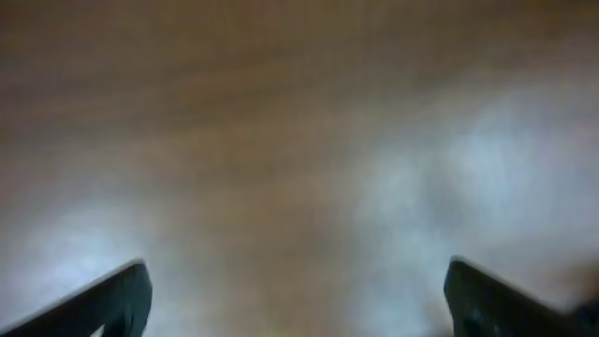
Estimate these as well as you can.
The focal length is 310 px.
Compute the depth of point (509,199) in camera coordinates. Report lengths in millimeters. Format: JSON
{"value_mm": 292}

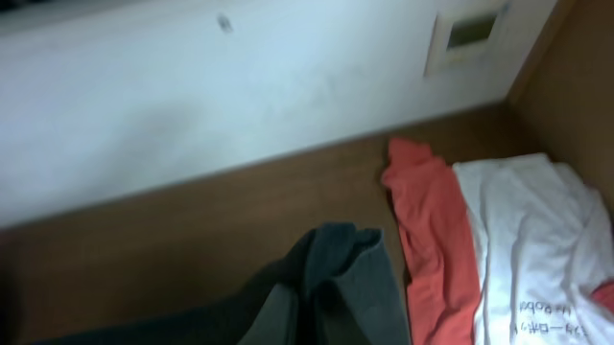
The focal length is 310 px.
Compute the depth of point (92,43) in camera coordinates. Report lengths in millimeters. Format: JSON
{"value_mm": 438}

